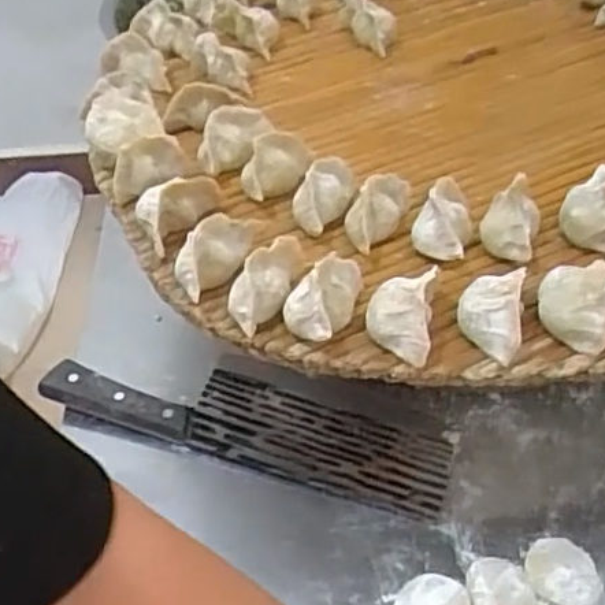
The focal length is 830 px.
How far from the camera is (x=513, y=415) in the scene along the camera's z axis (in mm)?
615

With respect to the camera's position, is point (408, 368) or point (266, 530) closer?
point (408, 368)

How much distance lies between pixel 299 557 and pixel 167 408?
14.7cm

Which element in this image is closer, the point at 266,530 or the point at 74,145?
the point at 266,530

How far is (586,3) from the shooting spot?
669 millimetres

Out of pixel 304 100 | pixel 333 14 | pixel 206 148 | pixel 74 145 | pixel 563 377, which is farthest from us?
pixel 74 145

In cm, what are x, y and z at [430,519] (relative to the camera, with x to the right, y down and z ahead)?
(8.7, 14.7, 55.2)

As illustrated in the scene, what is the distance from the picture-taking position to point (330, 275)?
43.6 centimetres

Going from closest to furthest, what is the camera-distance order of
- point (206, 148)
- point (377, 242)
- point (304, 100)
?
point (377, 242)
point (206, 148)
point (304, 100)

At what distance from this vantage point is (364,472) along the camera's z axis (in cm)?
57.8

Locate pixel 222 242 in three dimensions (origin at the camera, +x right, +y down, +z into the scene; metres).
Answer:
(-0.045, -0.033, 0.472)

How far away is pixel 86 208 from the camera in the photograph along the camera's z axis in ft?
6.650

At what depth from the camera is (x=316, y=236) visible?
50.0 centimetres

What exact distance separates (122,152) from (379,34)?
232 millimetres

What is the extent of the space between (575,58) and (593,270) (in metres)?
0.262

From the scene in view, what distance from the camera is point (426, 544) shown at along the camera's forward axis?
53.9 centimetres

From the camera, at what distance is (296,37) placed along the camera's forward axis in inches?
26.59

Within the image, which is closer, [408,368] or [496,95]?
[408,368]

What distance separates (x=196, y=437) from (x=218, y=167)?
0.639 ft

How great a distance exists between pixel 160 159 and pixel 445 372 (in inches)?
9.31

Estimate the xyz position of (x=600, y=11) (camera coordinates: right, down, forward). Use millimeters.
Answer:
(231, -224, 653)

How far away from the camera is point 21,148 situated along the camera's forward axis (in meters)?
1.988

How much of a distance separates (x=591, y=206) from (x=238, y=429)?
11.35 inches
